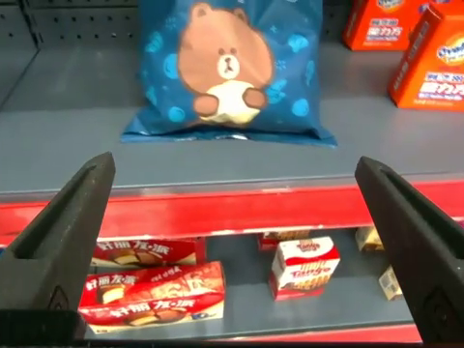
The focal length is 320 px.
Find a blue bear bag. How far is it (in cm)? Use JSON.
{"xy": [230, 61], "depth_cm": 25.5}
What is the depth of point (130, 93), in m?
0.368
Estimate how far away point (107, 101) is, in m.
0.358
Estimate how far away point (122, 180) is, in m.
0.270
